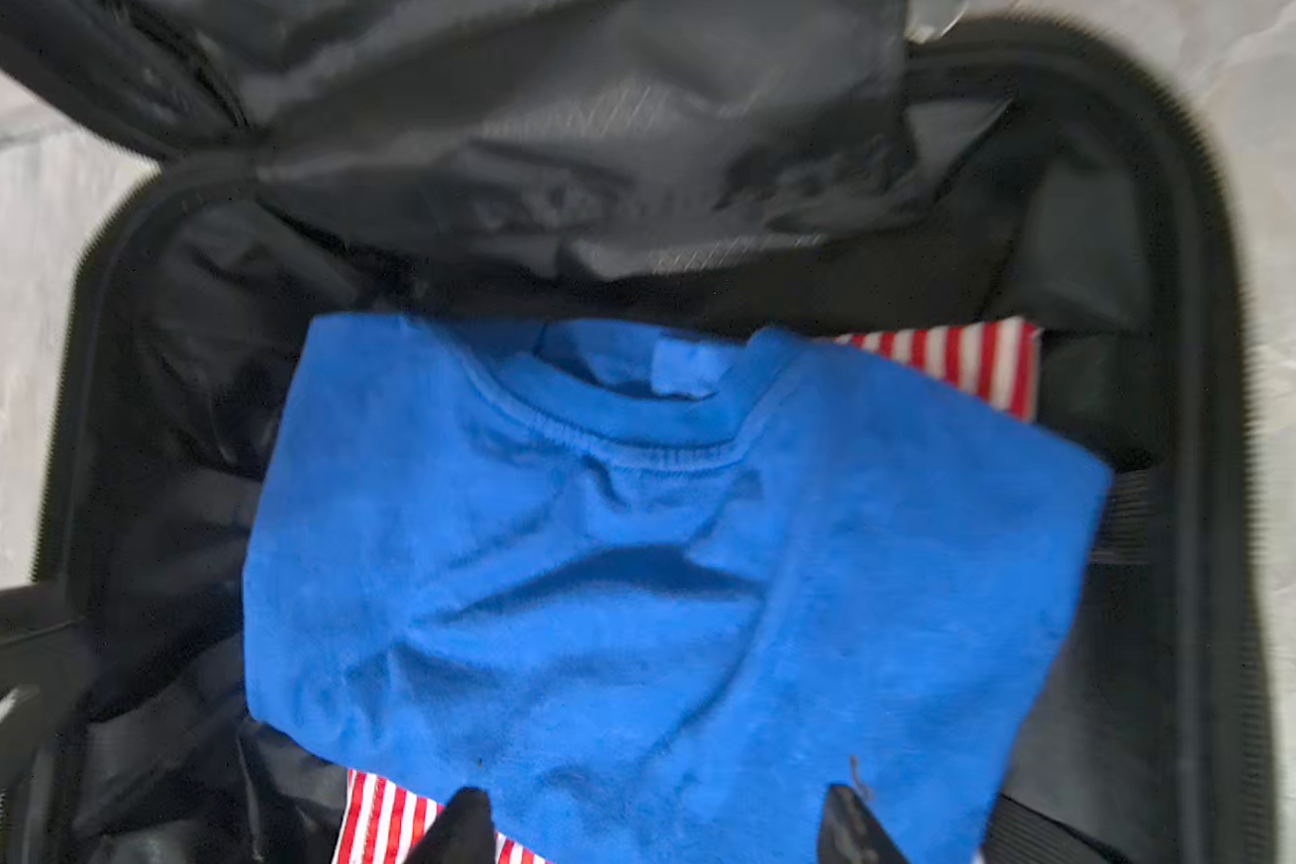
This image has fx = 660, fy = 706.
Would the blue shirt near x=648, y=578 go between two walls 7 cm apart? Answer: No.
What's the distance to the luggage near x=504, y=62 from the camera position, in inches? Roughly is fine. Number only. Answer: 8
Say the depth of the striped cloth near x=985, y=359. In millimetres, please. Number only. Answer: 190
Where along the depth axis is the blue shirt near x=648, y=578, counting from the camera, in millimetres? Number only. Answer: 212
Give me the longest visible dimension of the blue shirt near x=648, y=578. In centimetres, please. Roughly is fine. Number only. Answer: 27
